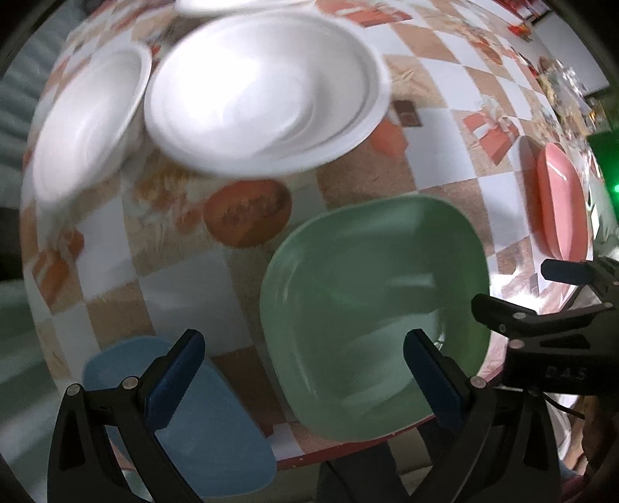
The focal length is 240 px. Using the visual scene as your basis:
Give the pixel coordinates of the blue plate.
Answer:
(209,437)

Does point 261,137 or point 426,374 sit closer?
point 426,374

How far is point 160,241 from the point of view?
4.44 inches

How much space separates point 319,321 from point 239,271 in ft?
0.15

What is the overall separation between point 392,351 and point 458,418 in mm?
67

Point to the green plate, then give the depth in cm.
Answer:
(371,309), 11.7 cm

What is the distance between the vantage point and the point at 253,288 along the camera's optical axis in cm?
11.3

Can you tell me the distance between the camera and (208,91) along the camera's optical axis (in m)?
0.11

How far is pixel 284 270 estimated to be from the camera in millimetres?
113

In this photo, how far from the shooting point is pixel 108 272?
0.11 meters

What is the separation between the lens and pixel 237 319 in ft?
0.37

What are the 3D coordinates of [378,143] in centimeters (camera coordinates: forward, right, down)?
(11.9, 4.3, -6.8)

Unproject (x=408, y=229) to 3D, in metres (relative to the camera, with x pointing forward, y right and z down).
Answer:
(0.117, 0.056, -0.018)

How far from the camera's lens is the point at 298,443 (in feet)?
0.36

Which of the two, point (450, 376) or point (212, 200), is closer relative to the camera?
point (450, 376)

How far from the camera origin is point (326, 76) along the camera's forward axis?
0.12 metres

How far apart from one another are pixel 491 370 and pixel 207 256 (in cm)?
19.5

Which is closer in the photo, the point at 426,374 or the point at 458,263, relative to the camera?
the point at 426,374

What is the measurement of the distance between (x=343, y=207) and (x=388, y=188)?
0.03 m
